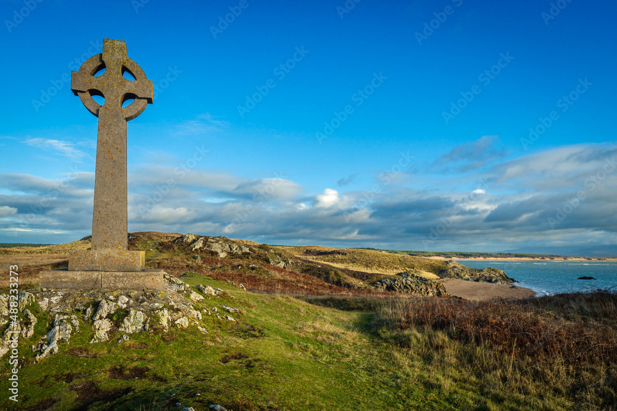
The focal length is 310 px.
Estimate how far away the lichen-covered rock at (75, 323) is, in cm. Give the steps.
Edges: (71, 315), (79, 331)
Actual span ≈ 34.6 cm
Span in the image = √((79 - 71)² + (331 - 315)²) = 18 px
Distance from the camera = focal length × actual span / span in the image = 310 × 34.6 / 18 = 595.9 cm
